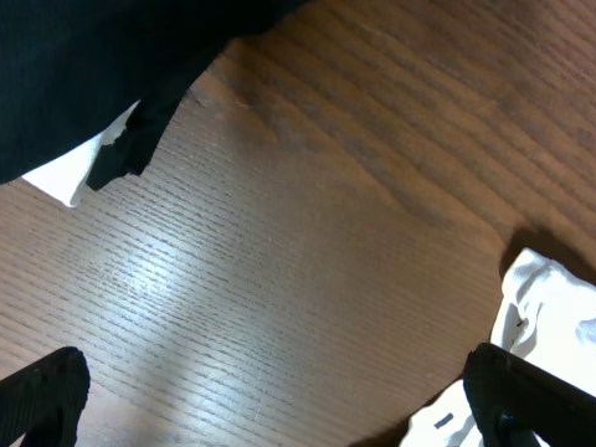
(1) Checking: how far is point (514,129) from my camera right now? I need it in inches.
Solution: about 8.5 inches
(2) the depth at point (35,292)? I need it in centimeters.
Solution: about 21.5 centimeters
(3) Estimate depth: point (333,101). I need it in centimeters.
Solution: about 20.3 centimeters
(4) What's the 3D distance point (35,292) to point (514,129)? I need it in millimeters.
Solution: about 273 millimeters
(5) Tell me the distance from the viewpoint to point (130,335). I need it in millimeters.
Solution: about 227 millimeters
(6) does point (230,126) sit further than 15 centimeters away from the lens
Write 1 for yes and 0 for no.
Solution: 1
